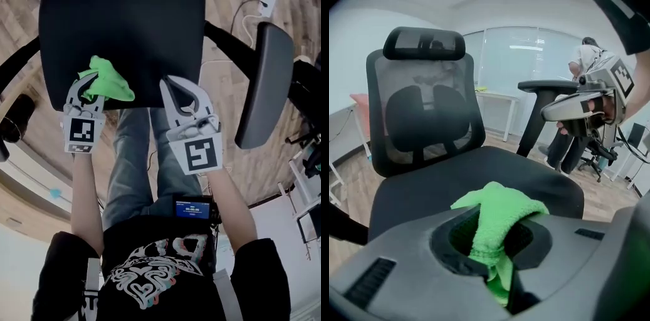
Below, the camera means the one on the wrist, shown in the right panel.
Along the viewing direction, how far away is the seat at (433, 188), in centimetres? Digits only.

22.4

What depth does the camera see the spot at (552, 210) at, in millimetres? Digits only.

181

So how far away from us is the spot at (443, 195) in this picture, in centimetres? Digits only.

21.0

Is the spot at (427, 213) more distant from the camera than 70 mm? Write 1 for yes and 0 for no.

1

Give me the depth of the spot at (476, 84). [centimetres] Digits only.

185.6

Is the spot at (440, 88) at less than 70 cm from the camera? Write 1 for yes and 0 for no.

1

